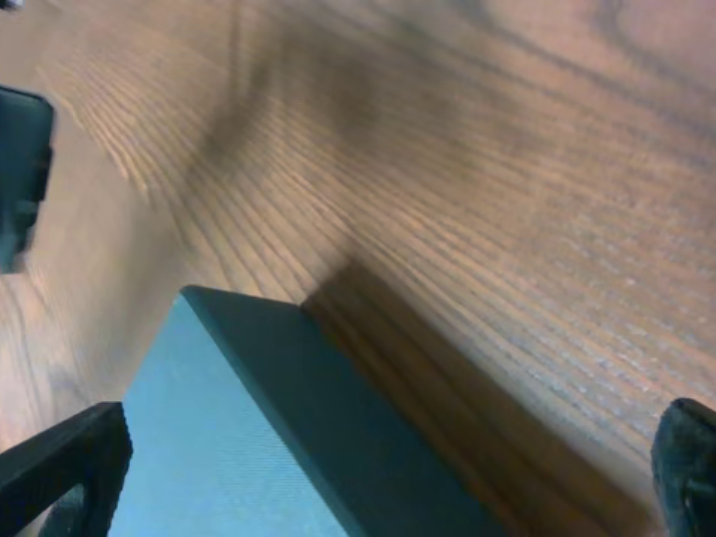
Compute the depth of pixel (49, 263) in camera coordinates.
About 566mm.
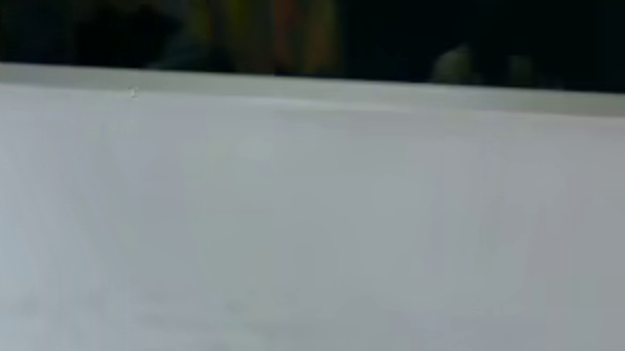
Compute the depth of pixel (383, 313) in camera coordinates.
About 636mm.
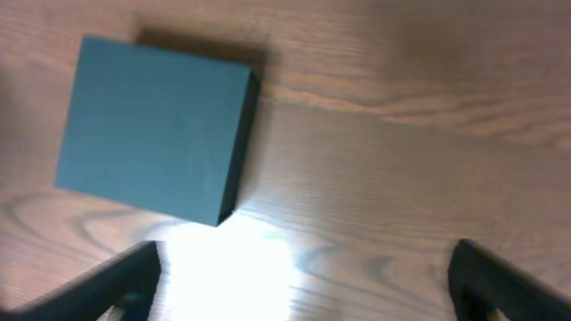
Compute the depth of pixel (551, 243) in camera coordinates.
About 374mm.
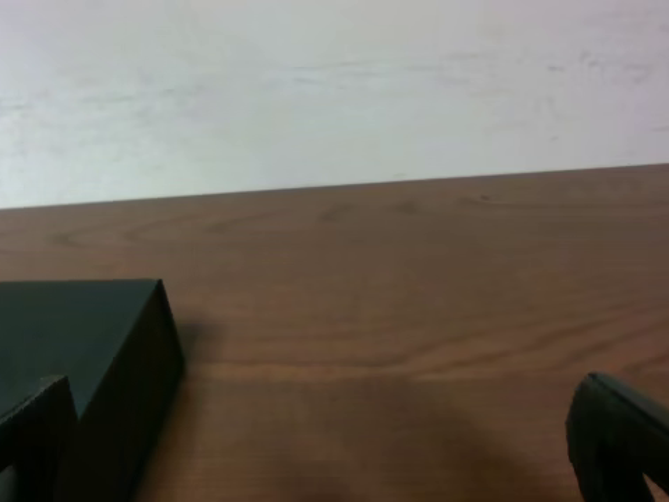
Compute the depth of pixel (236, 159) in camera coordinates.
About 597mm.
